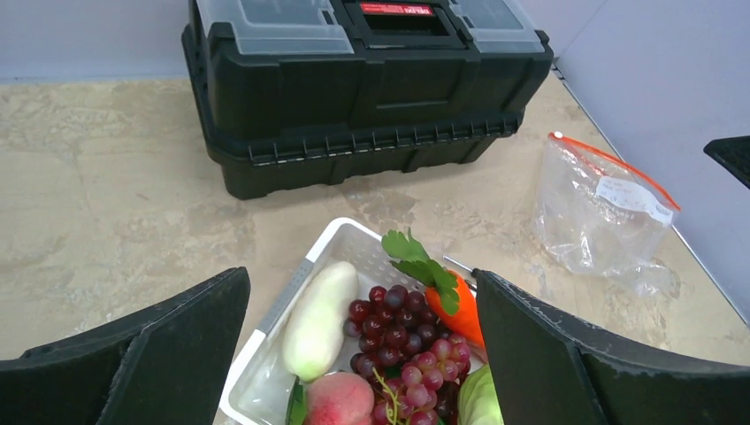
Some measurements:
The approach-axis offset between the TCP and the carrot at (462, 322) is 0.090 metres.
With respect to the fingers, the carrot at (462, 322) is located on the right.
